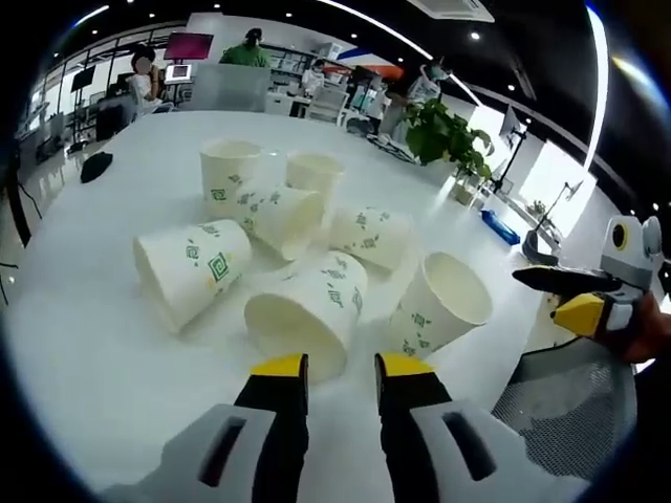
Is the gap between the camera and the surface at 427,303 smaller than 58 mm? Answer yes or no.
No.
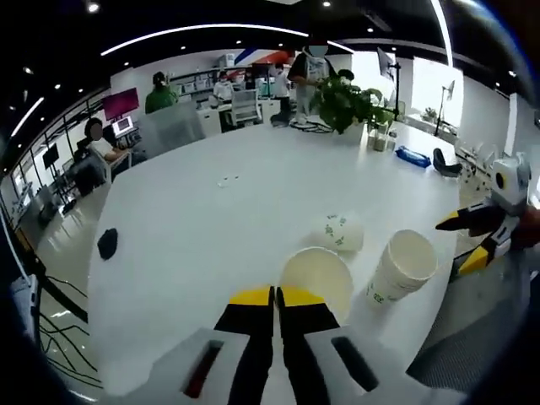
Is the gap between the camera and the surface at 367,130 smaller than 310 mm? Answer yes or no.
No.
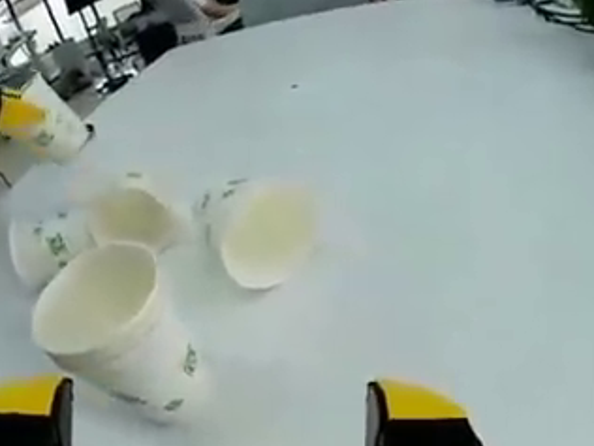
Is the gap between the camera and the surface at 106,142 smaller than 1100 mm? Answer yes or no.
Yes.
